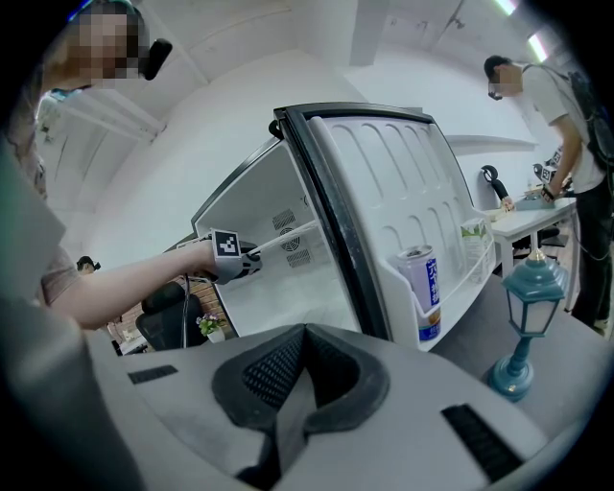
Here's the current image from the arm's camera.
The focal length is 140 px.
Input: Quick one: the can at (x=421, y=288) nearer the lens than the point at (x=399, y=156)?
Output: yes
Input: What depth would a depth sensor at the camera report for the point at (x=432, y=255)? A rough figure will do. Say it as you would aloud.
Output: fourteen centimetres
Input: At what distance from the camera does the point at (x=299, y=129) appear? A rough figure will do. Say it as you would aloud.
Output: sixteen centimetres
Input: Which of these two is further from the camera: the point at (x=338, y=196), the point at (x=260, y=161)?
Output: the point at (x=260, y=161)
